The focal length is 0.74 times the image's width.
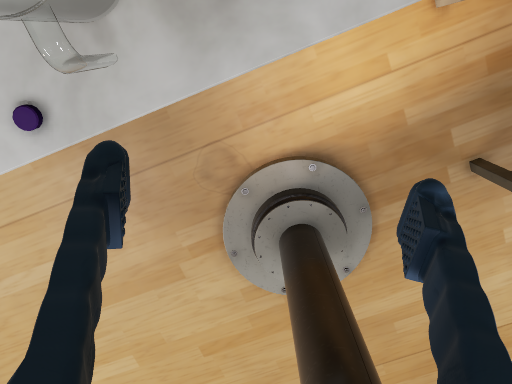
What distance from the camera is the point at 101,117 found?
1.391 ft

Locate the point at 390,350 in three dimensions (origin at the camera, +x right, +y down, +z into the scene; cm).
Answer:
(57.1, 67.2, 161.4)

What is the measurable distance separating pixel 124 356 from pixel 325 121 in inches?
49.61

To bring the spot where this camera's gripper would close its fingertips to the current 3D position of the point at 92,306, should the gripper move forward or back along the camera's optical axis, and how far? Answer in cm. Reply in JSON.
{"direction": "back", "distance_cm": 7.4}

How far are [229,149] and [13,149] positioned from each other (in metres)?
0.905

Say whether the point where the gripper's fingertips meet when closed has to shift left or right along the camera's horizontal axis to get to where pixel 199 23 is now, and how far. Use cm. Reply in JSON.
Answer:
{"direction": "left", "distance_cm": 6.4}

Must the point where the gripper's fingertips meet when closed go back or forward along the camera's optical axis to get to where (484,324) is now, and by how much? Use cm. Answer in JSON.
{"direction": "back", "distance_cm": 7.5}

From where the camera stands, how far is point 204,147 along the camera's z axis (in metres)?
1.311

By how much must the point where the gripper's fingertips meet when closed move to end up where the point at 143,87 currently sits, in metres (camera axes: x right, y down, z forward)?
(-0.128, -0.113, 0.237)

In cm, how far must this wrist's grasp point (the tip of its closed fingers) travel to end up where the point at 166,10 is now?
29.8

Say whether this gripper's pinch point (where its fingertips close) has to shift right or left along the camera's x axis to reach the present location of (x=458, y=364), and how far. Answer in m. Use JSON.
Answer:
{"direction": "right", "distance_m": 0.044}

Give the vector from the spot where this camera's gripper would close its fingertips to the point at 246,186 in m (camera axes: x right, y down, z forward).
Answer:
(-0.039, -0.018, 1.135)

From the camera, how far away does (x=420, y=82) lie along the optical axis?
1.251 metres

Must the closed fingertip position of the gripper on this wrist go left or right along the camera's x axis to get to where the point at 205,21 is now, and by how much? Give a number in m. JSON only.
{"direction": "left", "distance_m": 0.058}

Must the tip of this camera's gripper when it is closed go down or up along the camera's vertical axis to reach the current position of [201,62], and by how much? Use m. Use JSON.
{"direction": "up", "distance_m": 0.137}

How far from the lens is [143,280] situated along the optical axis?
4.861 feet

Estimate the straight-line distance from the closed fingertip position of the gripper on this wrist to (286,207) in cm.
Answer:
106.8

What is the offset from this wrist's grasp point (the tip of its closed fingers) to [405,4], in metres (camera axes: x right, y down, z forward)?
(0.148, -0.192, 0.214)

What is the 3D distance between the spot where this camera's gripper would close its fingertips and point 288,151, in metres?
1.157

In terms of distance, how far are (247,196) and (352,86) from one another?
50.7 cm
